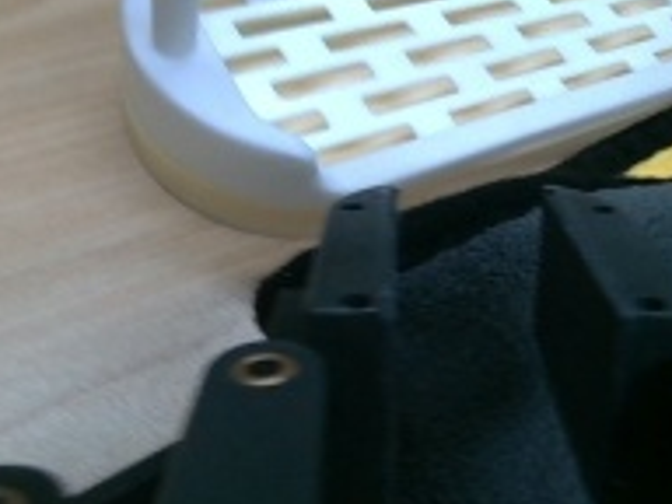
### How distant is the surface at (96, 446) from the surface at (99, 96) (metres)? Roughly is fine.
Approximately 0.07 m.

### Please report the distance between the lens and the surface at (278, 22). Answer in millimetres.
Close to 158 mm.

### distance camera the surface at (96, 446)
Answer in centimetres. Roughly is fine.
12 cm or so.

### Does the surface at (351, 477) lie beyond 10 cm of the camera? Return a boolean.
False

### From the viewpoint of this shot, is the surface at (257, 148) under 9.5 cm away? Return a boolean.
False

